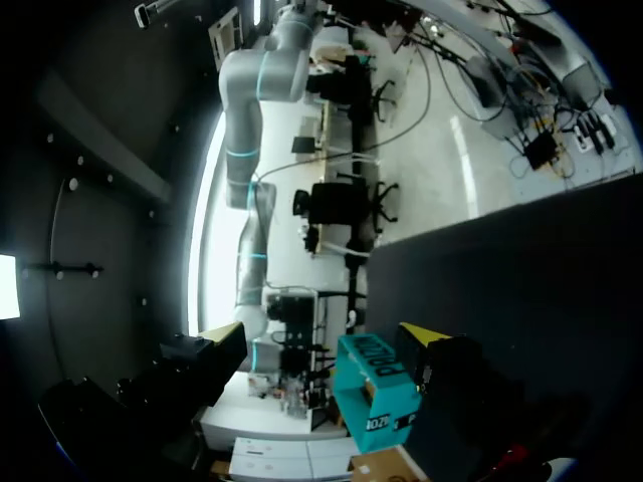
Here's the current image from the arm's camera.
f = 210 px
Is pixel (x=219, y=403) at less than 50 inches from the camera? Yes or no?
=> no
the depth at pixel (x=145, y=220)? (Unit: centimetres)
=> 223.3 centimetres
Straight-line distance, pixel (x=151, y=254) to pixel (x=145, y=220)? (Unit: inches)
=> 20.3 inches
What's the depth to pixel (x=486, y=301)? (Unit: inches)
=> 12.4 inches
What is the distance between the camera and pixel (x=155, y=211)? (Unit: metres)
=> 2.402 metres
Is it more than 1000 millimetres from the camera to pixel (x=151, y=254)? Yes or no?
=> yes
